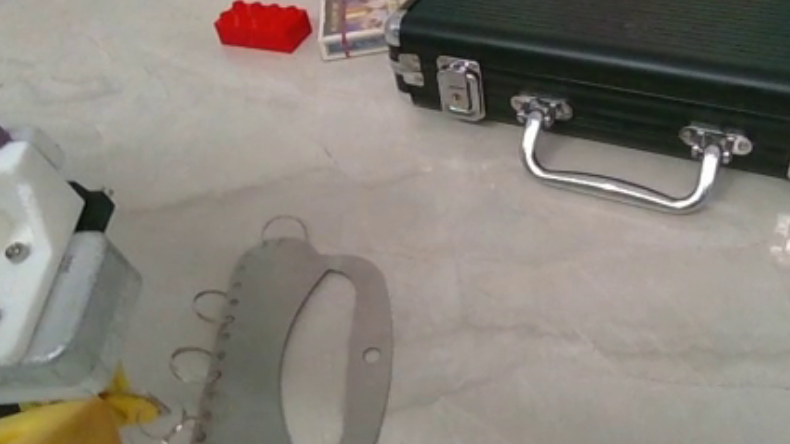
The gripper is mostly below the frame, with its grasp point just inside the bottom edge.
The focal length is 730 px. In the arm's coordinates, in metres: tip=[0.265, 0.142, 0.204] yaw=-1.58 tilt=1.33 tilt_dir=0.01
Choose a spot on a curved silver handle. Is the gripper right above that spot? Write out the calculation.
Curved silver handle: pixel (536, 114)
Where the gripper would land: below the picture
Gap right in the picture ≈ 0.017 m
Gap up in the picture ≈ 0.277 m
Picture right, in the arm's axes = (cos(yaw), sin(yaw)) = (cos(-1.58), sin(-1.58)) = (-0.009, -1.000)
Picture up, in the arm's axes = (-sin(yaw), cos(yaw)) = (1.000, -0.009)
Move = gap right × picture right + gap up × picture up = 0.017 × (-0.009, -1.000) + 0.277 × (1.000, -0.009) = (0.277, -0.019) m
New position = tip + move = (0.265, 0.142) + (0.277, -0.019) = (0.542, 0.123) m
Length of the move = √(0.277² + (-0.019)²) = 0.278 m
Lined up (within 0.02 m)? 0.278 ≥ 0.02, so no
